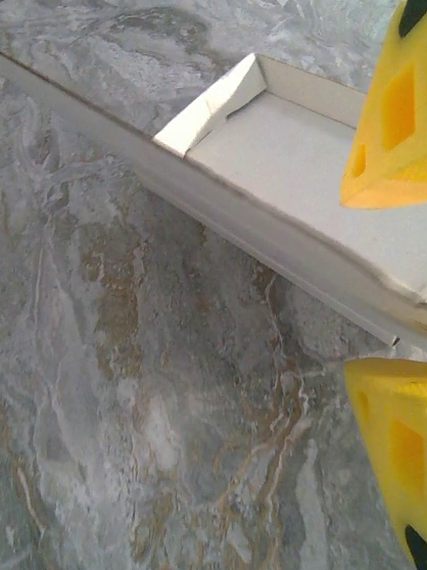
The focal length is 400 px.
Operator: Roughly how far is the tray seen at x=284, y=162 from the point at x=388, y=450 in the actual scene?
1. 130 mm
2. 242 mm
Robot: 2. 242 mm
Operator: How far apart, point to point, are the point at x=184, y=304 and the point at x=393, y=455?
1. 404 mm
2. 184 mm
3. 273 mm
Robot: 2. 184 mm
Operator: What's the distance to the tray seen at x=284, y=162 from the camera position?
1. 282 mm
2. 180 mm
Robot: 1. 282 mm
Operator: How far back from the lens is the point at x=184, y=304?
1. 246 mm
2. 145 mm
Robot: 1. 246 mm
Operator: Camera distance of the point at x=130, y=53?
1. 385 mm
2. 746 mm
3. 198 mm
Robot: 1. 385 mm
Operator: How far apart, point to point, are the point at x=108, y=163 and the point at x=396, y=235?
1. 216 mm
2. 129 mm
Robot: 1. 216 mm
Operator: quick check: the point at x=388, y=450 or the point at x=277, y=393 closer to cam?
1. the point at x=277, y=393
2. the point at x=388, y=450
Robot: 2. the point at x=388, y=450
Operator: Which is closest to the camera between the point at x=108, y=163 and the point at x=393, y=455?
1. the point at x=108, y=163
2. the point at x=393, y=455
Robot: 2. the point at x=393, y=455
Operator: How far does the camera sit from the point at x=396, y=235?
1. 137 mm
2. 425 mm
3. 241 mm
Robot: 3. 241 mm
